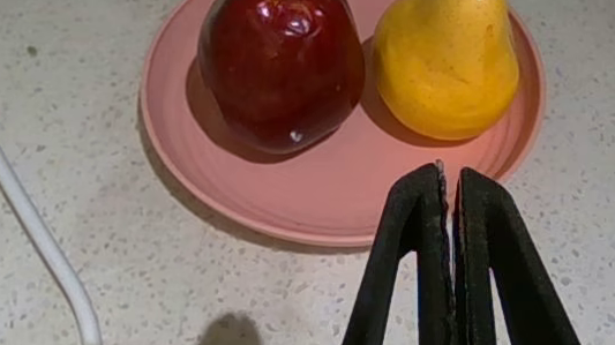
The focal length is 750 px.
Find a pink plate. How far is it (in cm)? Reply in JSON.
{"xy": [306, 196], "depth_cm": 34.1}
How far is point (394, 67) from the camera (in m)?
0.337
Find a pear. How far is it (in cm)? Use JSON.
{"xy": [444, 46], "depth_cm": 32.0}
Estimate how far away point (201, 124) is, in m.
0.354
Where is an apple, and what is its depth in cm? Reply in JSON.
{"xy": [280, 60], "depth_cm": 30.9}
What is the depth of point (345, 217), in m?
0.335
